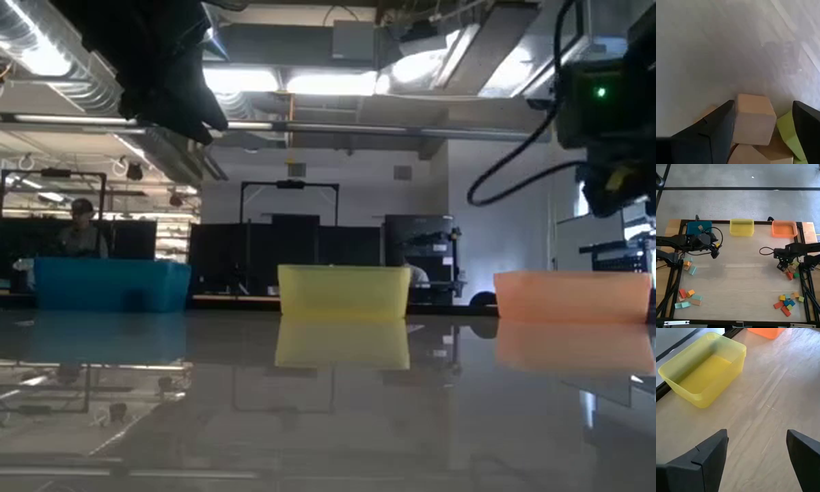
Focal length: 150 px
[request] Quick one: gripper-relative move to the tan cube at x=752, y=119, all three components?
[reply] left: 0.9 cm, down: 1.0 cm and back: 0.2 cm
